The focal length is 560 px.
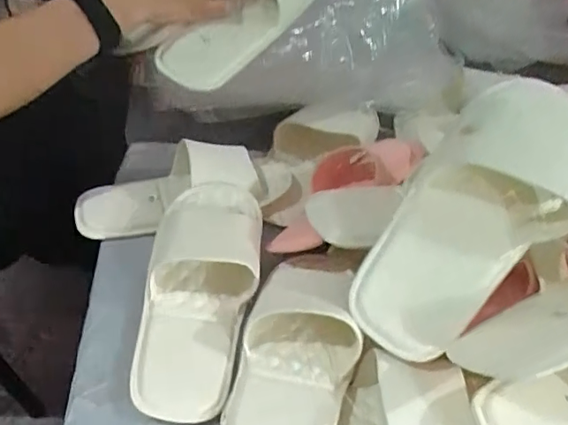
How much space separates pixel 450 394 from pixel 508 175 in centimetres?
18.1

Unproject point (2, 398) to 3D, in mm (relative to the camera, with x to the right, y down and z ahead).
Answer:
(-568, 375, 1106)

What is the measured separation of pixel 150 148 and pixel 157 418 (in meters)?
0.344

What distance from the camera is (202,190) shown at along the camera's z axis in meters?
0.567

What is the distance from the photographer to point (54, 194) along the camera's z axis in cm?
72.2

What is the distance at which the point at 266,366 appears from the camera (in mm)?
457

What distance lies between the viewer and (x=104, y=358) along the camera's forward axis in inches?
18.49

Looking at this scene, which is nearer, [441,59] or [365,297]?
[365,297]

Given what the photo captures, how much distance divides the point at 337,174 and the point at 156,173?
21.4 centimetres

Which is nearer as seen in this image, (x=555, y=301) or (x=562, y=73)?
(x=555, y=301)

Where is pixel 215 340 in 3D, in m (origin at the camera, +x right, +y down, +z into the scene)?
(-0.059, 0.111, 0.481)

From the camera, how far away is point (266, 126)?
76.5cm

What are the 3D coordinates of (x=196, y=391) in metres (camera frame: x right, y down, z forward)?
(-0.069, 0.142, 0.441)

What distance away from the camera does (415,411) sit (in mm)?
415

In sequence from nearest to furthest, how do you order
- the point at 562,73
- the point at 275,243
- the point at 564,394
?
1. the point at 564,394
2. the point at 275,243
3. the point at 562,73

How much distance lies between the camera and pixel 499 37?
2.910 ft

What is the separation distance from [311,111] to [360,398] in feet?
1.272

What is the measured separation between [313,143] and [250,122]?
0.404 feet

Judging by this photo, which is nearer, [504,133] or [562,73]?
[504,133]

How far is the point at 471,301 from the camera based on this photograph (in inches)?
17.42

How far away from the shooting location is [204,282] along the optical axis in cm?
51.3

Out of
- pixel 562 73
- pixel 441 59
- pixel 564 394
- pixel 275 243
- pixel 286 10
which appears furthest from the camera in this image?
pixel 562 73

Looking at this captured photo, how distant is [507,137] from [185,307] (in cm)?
31.2
